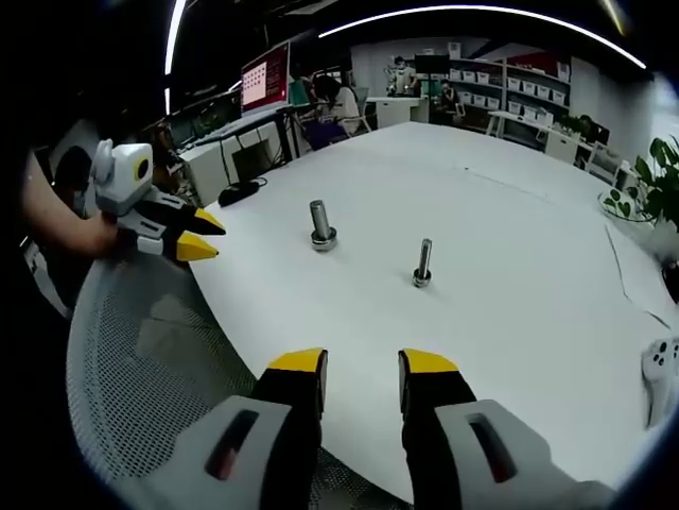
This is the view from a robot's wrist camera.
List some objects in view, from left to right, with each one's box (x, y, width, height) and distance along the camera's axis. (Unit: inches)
1. white desk: [191, 123, 478, 379], 10.3 in
2. computer monitor: [241, 42, 49, 75], 23.7 in
3. metal bolt: [310, 200, 26, 51], 11.8 in
4. white desk: [367, 97, 62, 32], 127.0 in
5. metal bolt: [413, 238, 19, 50], 9.3 in

